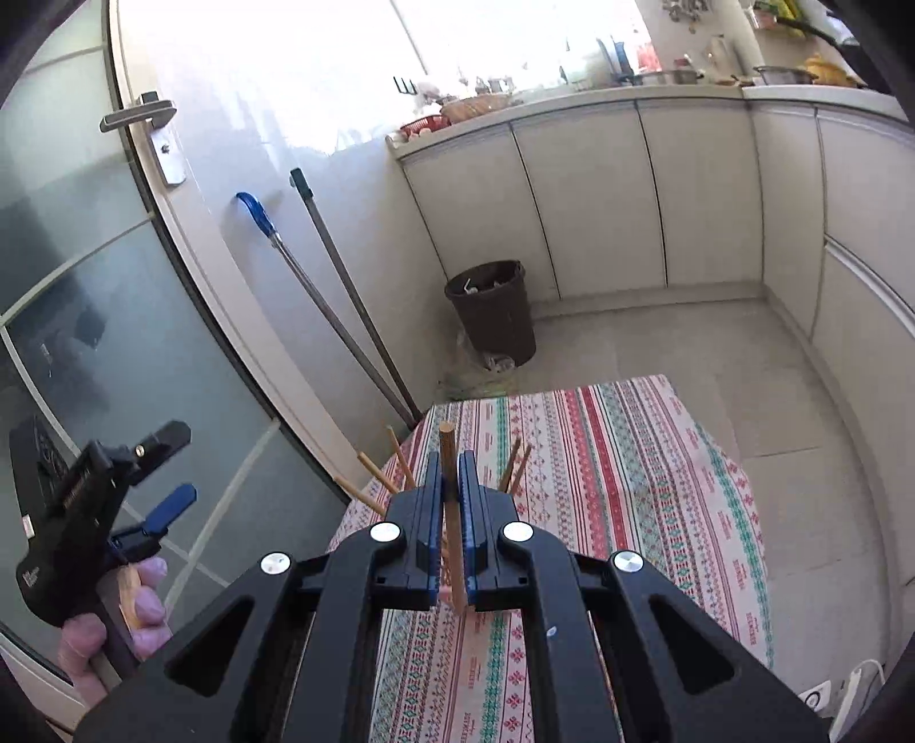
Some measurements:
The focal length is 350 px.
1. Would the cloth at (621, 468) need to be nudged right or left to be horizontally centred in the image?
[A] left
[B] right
A
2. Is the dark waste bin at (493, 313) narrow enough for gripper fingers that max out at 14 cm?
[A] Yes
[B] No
B
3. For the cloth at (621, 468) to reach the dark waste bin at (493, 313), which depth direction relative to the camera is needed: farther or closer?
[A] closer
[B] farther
B
